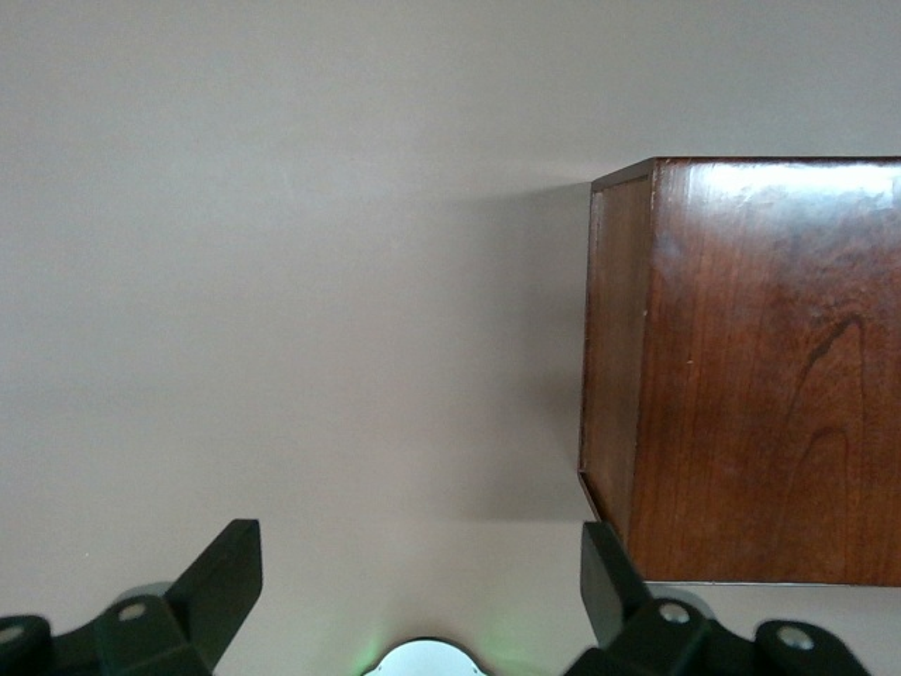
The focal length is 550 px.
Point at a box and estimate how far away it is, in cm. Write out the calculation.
Location: (760, 368)
Opposite edges: (739, 158), (739, 580)
Size in the image = 580 - 158 = 422 px
Actual size ≈ 33.7 cm
Depth = focal length · actual size / size in the image = 550 · 33.7 / 422 = 43.9 cm
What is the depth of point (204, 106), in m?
0.59
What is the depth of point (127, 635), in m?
0.10
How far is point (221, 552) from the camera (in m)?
0.13
